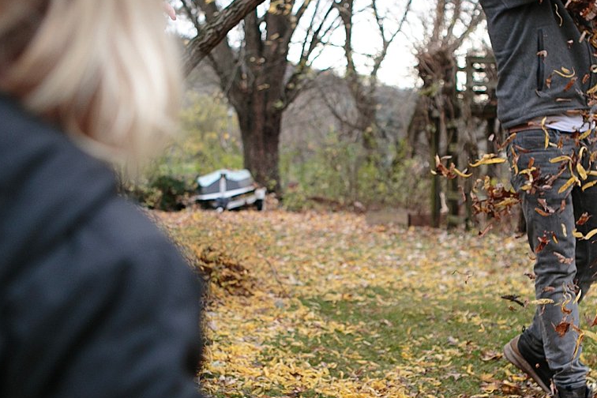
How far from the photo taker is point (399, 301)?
7533mm

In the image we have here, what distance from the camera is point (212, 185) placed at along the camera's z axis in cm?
1621

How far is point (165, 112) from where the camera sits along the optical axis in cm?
109

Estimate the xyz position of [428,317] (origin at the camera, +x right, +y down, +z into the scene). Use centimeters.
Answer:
(106, 96, 679)

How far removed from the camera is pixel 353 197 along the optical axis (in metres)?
17.0

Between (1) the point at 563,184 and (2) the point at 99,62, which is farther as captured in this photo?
(1) the point at 563,184

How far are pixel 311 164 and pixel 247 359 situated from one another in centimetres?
1447

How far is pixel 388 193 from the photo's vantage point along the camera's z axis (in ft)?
52.3

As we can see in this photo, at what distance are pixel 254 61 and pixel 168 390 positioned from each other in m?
17.5

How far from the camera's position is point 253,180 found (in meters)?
18.2

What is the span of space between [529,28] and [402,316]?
3610 millimetres

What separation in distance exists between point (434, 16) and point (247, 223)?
24.5 ft

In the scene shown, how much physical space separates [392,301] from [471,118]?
591 centimetres

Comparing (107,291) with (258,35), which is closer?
(107,291)

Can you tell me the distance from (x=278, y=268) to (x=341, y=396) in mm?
4694

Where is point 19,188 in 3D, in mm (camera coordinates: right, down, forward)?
(-297, -11, 928)

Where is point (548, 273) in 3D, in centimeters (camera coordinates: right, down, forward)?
(114, 34, 376)

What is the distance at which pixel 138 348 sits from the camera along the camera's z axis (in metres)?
0.93

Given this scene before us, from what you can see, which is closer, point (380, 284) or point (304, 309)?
point (304, 309)

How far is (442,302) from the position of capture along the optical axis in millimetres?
7400

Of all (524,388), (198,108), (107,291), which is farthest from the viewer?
(198,108)

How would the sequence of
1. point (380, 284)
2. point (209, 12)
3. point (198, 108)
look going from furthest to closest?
point (198, 108) > point (209, 12) > point (380, 284)

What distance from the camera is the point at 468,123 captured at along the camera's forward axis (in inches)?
497
